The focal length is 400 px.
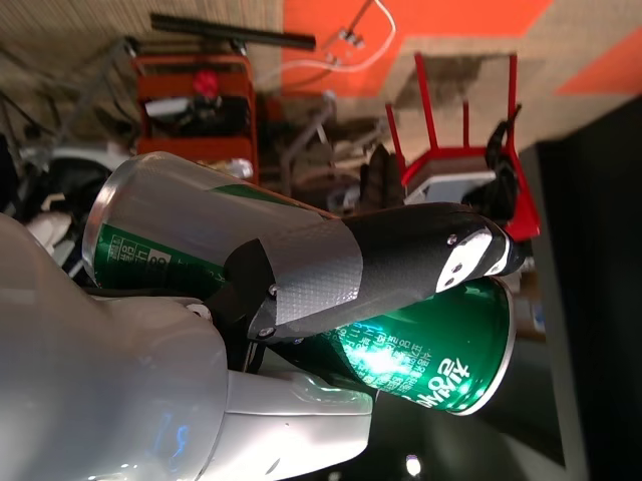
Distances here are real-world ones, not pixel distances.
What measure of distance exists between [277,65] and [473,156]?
923 millimetres

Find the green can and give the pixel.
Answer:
[426,351]

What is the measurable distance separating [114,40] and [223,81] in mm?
371

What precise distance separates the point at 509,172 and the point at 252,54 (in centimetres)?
120.0

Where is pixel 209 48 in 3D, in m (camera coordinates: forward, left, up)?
(1.413, 0.414, 0.702)

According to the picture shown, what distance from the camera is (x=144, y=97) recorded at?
4.581 ft

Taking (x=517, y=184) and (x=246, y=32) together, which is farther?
(x=517, y=184)

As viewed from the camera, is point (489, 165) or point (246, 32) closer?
point (246, 32)

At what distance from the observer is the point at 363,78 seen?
171.9cm

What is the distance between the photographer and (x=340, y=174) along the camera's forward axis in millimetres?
2206

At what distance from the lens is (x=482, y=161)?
1.726m

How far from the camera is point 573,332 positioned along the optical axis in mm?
2748

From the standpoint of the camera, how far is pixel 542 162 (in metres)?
2.854

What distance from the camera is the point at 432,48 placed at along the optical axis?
1565 millimetres

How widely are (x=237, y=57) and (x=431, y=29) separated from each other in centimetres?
72.6

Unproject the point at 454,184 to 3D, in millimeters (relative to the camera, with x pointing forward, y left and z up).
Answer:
(1758, -582, 260)

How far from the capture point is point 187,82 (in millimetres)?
1436
